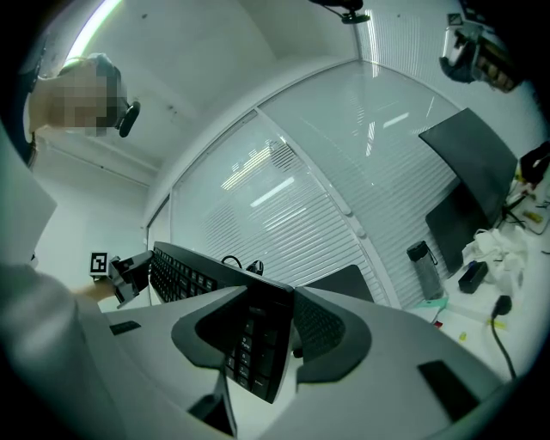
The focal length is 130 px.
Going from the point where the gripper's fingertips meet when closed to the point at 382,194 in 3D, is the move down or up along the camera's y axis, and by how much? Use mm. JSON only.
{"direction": "up", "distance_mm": 164}

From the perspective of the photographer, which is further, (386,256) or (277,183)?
(277,183)

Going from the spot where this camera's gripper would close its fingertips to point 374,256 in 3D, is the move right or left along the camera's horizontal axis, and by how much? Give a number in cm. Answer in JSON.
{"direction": "right", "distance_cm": 34.6}

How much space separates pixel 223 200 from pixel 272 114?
2.340ft

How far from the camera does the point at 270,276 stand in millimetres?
537

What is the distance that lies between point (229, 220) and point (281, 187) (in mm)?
343

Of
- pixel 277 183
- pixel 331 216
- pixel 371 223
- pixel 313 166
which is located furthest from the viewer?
pixel 277 183

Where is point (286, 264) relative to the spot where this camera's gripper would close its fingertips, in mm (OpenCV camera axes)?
(59, 113, 413)

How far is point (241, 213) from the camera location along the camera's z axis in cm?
69.3

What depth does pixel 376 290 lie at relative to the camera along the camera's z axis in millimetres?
344

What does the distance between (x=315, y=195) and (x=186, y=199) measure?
1.088 meters

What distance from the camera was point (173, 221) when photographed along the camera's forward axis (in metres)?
1.057

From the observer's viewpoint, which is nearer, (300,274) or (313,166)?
(300,274)

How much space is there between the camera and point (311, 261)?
0.478 m

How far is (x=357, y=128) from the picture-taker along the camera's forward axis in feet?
1.638

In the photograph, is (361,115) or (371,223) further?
(361,115)

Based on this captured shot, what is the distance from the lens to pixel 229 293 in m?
0.085

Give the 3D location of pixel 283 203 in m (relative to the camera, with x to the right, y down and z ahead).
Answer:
(0.043, -0.095, 0.596)

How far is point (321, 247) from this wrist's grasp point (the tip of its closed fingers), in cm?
41.5

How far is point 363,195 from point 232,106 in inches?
60.56

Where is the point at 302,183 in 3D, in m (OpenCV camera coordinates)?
(0.132, -0.185, 0.574)

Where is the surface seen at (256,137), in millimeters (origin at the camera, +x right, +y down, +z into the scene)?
(-122, -610, 813)

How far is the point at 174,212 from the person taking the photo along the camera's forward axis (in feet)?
3.536

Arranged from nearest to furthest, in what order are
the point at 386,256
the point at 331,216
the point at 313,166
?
the point at 386,256 < the point at 331,216 < the point at 313,166

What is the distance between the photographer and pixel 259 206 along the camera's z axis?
2.147 ft

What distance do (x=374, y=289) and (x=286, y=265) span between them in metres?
0.336

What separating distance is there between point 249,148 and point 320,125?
473 millimetres
